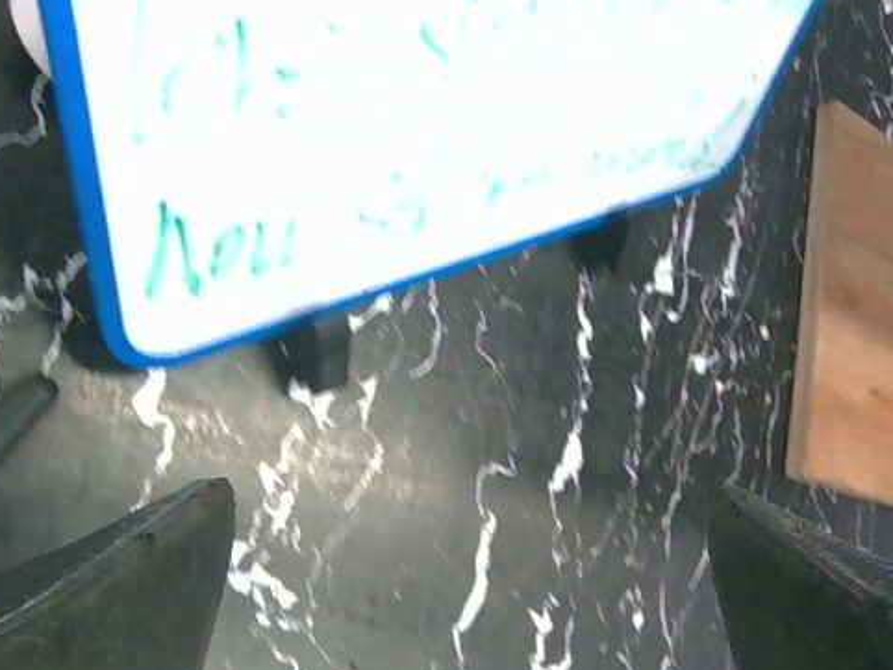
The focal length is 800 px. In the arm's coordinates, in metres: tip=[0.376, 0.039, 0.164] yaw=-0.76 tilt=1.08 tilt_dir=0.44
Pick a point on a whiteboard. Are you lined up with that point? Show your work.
Whiteboard: pixel (352, 123)
Where the gripper would land if it went straight down: (222, 492)
Gap right in the image ≈ 0.009 m
Gap up in the image ≈ 0.104 m
Image right, in the arm's axes = (cos(yaw), sin(yaw)) = (cos(-0.76), sin(-0.76)) = (0.725, -0.689)
Image up, in the arm's axes = (-sin(yaw), cos(yaw)) = (0.689, 0.725)
Move = gap right · image right + gap up · image up = 0.009 · (0.725, -0.689) + 0.104 · (0.689, 0.725) = (0.078, 0.069) m
Goal = tip + move = (0.376, 0.039) + (0.078, 0.069) = (0.454, 0.108) m
Distance to move = √(0.078² + 0.069²) = 0.104 m
Lined up (within 0.02 m)? 0.104 ≥ 0.02, so no
